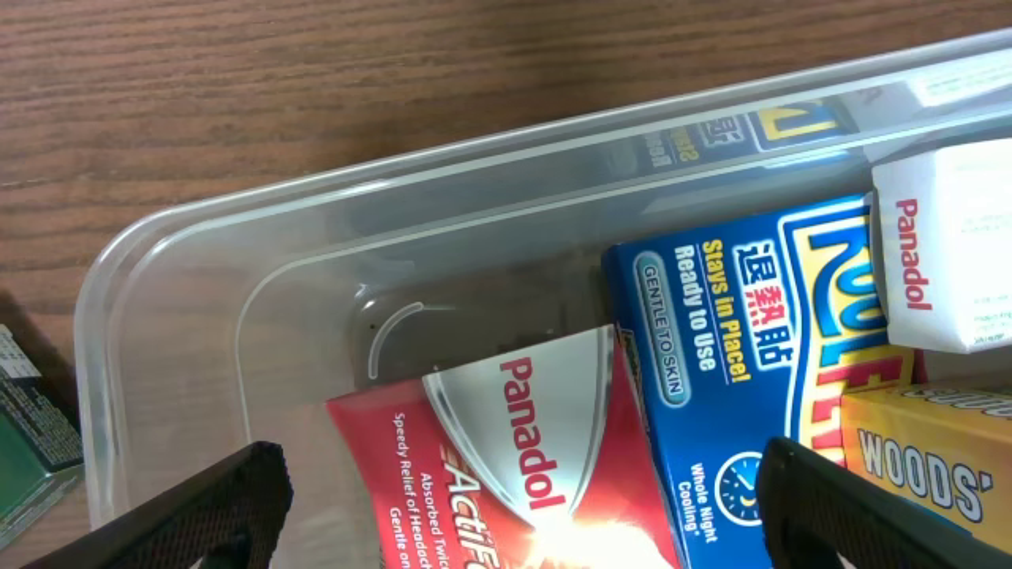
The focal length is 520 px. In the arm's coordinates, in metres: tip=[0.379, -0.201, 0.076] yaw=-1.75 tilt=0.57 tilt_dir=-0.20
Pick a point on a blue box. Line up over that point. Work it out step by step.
Blue box: pixel (750, 316)
Spot straight below the gripper: (503, 432)
Offset right in the picture ~ 0.071 m
Offset up in the picture ~ 0.031 m
Picture right, in the arm's axes = (cos(yaw), sin(yaw)) = (cos(-1.75), sin(-1.75)) = (-0.178, -0.984)
Picture up, in the arm's axes = (-sin(yaw), cos(yaw)) = (0.984, -0.178)
Move = offset right * picture right + offset up * picture up = 0.071 * (-0.178, -0.984) + 0.031 * (0.984, -0.178) = (0.018, -0.075) m
New position = tip + move = (0.379, -0.201) + (0.018, -0.075) = (0.397, -0.276) m
Length of the move = sqrt(0.018**2 + (-0.075)**2) = 0.077 m
Lined up before moving (within 0.02 m)? 0.077 >= 0.02, so no
